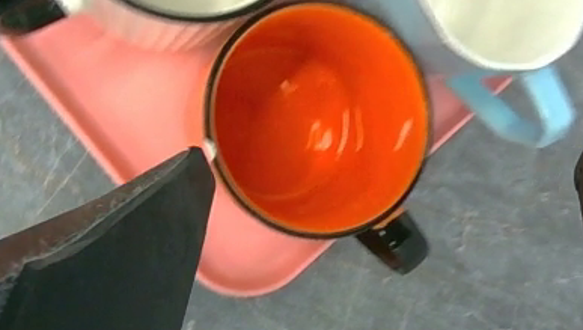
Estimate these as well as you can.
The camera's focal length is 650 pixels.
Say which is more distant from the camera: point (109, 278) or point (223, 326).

Given point (109, 278) and point (223, 326), the farther one from the lens is point (223, 326).

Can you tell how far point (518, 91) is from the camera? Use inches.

The distance from the camera to point (518, 91) is 14 in.

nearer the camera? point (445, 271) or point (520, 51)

Comparing how far point (445, 271) and point (520, 51) are from the camera, the nearer is point (520, 51).

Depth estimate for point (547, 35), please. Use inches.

Measured from the camera, point (547, 35) is 10 in away.

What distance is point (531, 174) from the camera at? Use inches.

The distance from the camera to point (531, 174) is 15 in.

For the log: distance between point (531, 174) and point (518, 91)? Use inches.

Straight-line distance, point (531, 174) to point (518, 91): 2 in.

